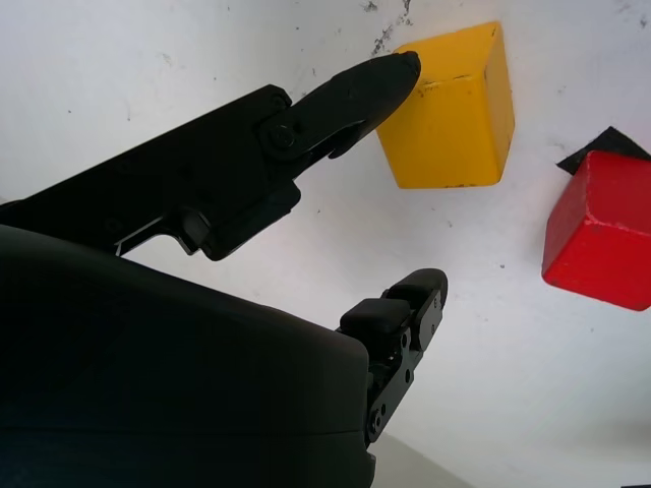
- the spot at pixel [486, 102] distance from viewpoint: 5.6 inches
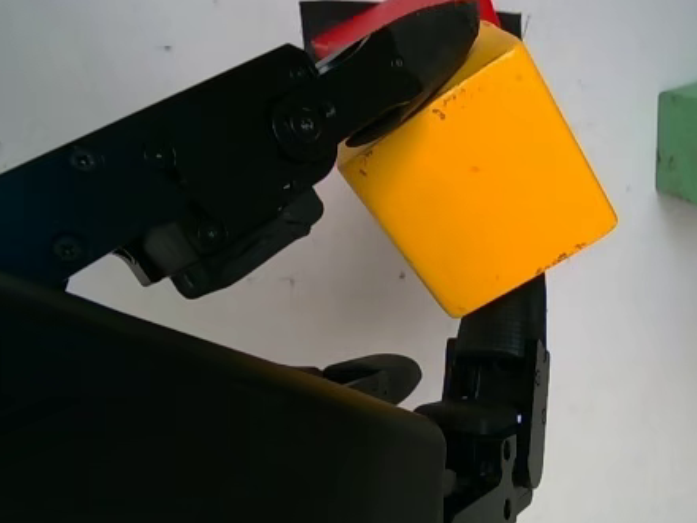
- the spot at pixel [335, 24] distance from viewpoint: 8.5 inches
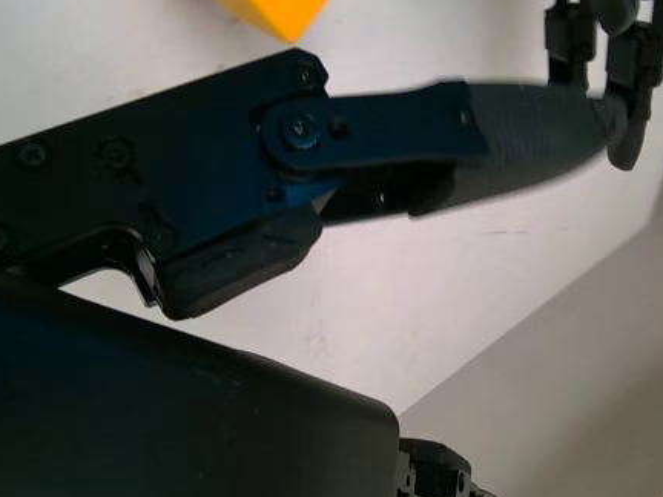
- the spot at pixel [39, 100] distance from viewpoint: 11.2 inches
